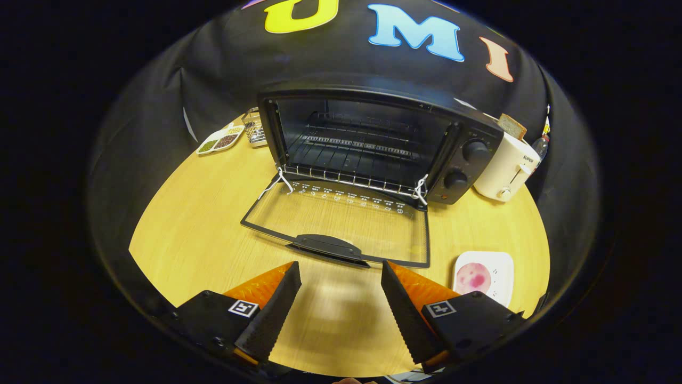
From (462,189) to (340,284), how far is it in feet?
0.791

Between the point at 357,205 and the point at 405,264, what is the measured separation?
0.475 ft

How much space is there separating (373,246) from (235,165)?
399 millimetres

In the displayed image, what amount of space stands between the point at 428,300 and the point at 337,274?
0.154 metres

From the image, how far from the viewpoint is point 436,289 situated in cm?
8.5

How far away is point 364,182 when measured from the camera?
0.277m

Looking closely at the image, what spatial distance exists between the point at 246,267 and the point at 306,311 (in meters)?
0.112

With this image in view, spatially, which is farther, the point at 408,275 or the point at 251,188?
the point at 251,188

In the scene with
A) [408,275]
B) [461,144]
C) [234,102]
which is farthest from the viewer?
[234,102]

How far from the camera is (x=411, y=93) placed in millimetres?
165

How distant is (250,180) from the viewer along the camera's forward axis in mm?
339

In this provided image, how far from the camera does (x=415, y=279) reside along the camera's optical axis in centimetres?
10.3

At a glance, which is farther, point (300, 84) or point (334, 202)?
point (334, 202)

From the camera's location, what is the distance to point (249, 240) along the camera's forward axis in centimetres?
23.4

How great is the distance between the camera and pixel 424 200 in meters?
0.261

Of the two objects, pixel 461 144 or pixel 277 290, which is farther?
pixel 461 144

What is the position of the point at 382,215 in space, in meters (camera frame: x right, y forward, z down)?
(0.063, 0.288, 0.040)

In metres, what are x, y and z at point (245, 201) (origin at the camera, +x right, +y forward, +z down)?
(-0.196, 0.294, 0.015)

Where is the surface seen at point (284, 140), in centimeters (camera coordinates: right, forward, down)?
(-10.1, 25.7, -10.2)

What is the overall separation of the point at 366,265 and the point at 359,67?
25.41 inches

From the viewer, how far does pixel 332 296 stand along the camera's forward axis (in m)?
0.179

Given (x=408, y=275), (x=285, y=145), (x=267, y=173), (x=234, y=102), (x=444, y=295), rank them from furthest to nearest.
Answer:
(x=234, y=102) > (x=267, y=173) > (x=285, y=145) > (x=408, y=275) > (x=444, y=295)

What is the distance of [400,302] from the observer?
8.6 centimetres
